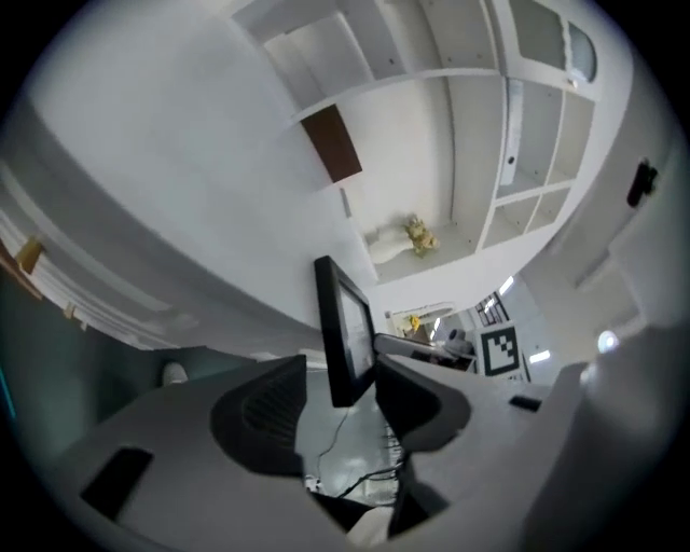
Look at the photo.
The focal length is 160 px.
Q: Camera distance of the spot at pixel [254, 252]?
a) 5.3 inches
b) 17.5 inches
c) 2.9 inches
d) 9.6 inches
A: c)
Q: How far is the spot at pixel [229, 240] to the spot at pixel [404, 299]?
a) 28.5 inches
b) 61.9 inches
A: b)
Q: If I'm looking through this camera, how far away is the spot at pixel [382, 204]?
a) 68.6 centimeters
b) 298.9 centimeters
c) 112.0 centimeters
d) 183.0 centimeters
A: a)
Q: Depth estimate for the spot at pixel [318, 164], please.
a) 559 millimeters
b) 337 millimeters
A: b)
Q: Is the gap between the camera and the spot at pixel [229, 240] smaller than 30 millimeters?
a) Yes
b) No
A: b)
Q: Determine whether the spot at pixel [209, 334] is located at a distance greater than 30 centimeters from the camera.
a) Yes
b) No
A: b)
